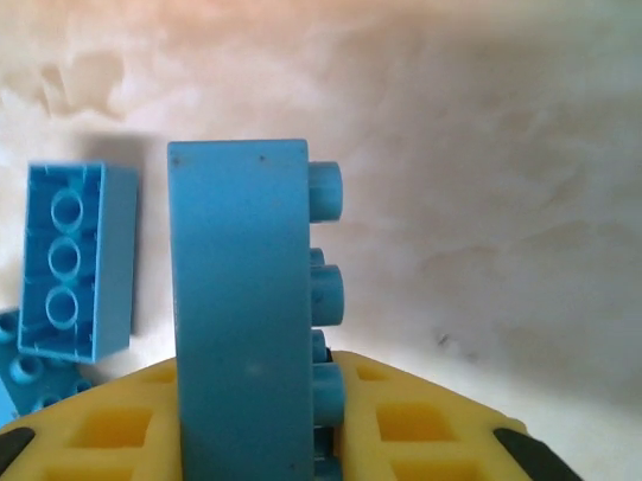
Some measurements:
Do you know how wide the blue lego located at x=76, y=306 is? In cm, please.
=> Approximately 3.5 centimeters.
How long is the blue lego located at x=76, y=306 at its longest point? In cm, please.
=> Approximately 6.4 centimeters.
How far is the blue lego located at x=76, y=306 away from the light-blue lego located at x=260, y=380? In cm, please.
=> Approximately 10.4 centimeters.
